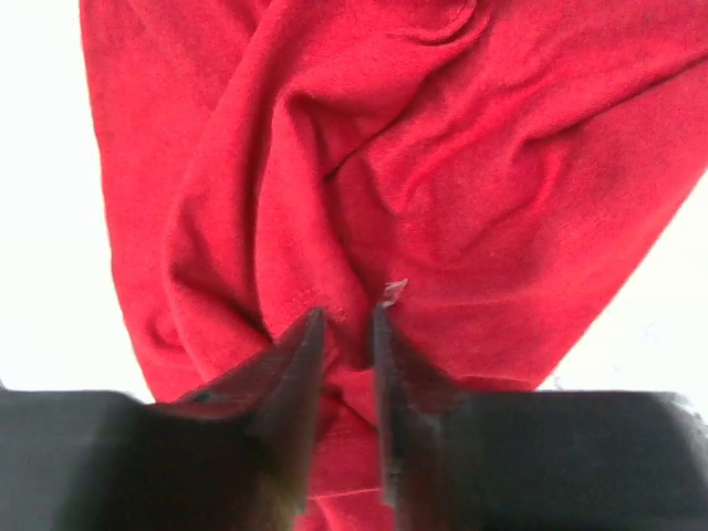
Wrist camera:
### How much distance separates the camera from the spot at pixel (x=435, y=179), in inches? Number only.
6.0

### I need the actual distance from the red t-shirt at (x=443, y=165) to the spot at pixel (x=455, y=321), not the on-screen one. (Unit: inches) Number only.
2.3

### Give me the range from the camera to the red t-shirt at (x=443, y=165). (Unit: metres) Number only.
0.153

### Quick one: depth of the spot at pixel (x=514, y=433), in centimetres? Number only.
3.2

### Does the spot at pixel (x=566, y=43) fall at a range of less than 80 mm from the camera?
no

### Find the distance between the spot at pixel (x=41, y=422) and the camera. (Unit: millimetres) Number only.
33

